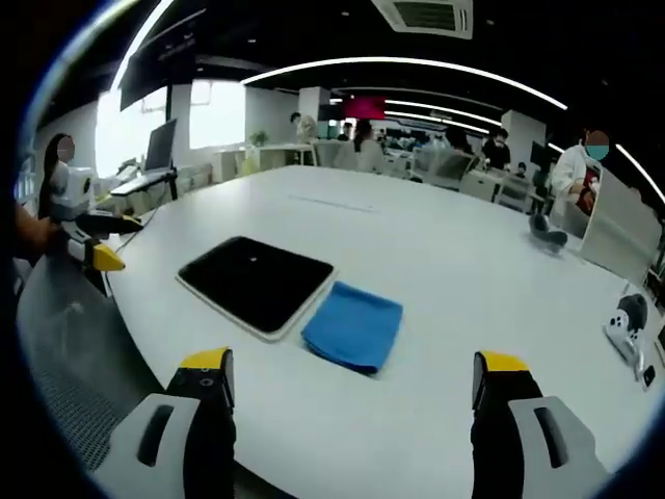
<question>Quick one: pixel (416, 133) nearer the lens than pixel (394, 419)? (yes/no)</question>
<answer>No.</answer>
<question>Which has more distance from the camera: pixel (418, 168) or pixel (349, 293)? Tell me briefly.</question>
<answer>Seen from the camera, of pixel (349, 293) and pixel (418, 168) the further one is pixel (418, 168).</answer>
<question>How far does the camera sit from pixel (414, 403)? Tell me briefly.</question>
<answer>The estimated depth of pixel (414, 403) from the camera is 159 millimeters.</answer>
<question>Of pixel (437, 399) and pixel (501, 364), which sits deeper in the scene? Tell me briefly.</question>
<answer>In this photo, of pixel (437, 399) and pixel (501, 364), the more distant one is pixel (437, 399).</answer>
